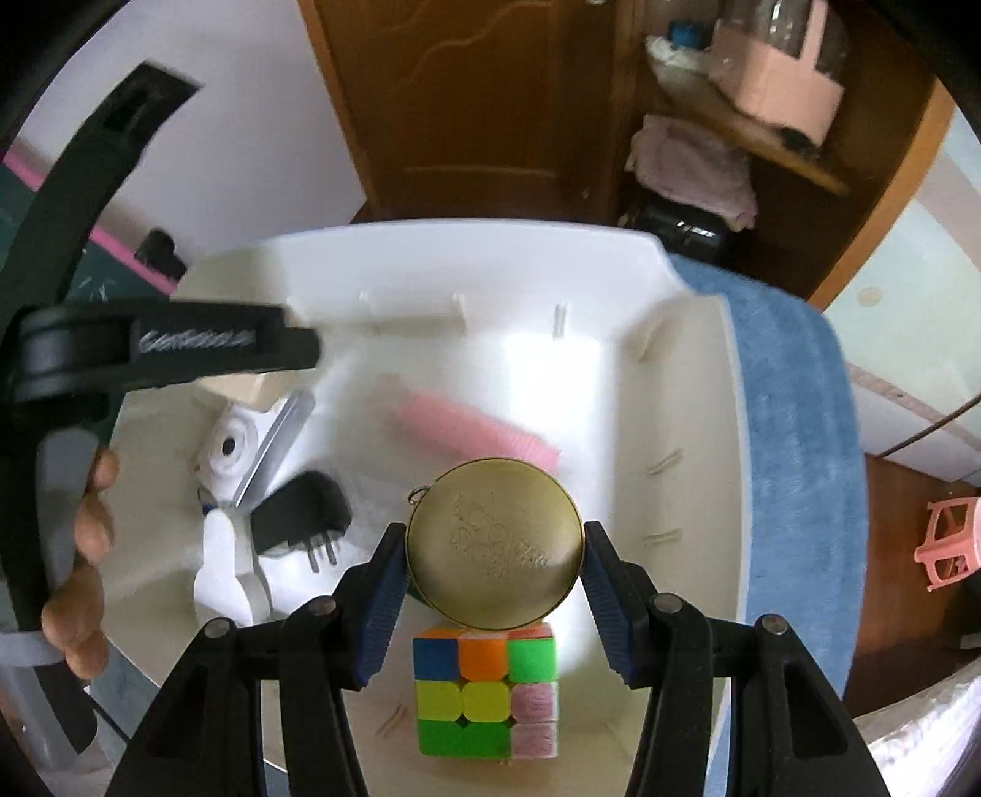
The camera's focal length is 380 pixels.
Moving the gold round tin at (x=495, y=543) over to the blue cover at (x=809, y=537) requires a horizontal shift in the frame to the right.
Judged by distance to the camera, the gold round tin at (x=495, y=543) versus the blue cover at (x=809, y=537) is closer.
